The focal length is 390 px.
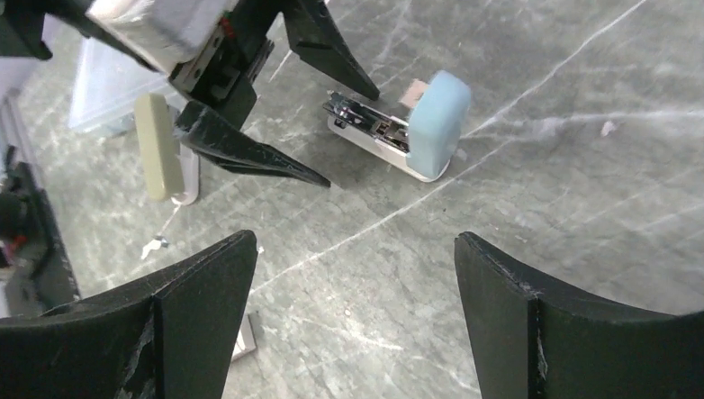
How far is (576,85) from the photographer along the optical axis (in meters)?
0.231

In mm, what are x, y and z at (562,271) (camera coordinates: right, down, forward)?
(119, 41, 216)

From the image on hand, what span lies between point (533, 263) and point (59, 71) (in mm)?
736

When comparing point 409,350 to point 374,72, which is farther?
point 374,72

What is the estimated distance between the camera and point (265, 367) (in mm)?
309

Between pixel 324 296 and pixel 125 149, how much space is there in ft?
1.114

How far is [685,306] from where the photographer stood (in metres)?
0.185

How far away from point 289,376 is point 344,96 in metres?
0.215

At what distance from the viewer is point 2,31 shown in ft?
0.719

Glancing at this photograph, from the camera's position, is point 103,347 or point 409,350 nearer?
point 103,347

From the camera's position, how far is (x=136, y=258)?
1.385 ft

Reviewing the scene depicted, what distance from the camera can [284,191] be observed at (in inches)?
13.17

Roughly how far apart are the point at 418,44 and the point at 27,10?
0.245m

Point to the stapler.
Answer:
[404,131]

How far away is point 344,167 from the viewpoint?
308mm

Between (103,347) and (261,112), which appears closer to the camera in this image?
(103,347)

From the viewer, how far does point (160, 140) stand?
0.367m

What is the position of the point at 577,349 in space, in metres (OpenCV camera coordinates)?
(0.036, 0.024, 0.060)
